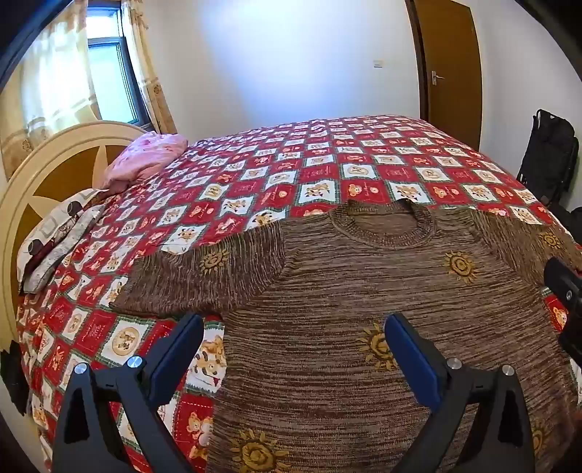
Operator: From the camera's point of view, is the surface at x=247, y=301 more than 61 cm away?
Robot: No
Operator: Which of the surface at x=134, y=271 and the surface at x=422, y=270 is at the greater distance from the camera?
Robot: The surface at x=134, y=271
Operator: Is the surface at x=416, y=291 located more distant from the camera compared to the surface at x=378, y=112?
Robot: No
